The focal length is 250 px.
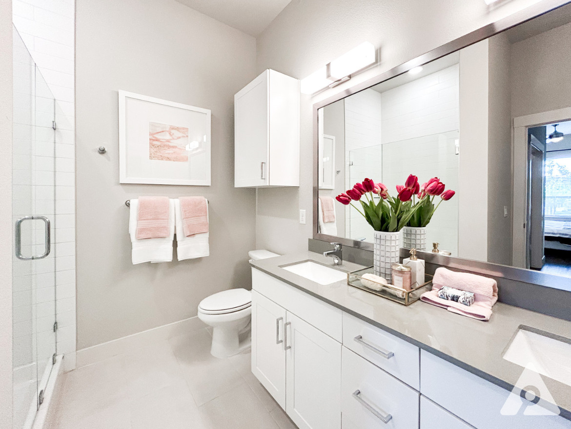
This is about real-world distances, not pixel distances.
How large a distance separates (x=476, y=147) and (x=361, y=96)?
0.72 m

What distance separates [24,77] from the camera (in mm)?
1154

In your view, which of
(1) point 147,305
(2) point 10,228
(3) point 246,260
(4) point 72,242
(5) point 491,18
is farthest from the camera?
(3) point 246,260

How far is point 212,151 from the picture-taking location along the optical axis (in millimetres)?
2293

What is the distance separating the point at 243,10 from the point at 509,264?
2.59m

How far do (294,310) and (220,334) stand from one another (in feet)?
3.35

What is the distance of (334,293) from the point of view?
41.4 inches

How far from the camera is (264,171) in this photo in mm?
1839

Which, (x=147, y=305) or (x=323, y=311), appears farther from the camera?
(x=147, y=305)

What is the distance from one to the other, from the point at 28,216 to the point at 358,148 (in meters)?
1.79

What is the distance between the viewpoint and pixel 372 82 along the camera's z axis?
1424mm

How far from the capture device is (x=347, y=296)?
3.37 feet

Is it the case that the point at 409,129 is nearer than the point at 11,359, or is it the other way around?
the point at 11,359

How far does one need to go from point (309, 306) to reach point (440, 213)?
0.75 m

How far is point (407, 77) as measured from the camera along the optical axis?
1.27 metres

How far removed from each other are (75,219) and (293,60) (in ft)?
6.65

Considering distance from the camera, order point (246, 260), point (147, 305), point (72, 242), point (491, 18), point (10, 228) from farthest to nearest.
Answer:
point (246, 260)
point (147, 305)
point (72, 242)
point (491, 18)
point (10, 228)

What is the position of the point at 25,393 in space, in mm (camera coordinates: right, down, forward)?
(-1161, 797, 1103)

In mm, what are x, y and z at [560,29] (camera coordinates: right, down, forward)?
(925, -624, 832)

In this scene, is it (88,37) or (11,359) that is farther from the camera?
(88,37)

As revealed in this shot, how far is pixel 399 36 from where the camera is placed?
4.26 feet

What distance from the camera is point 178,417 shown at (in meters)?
1.38

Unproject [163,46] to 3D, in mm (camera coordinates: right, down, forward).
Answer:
(-1001, -1383, 2029)
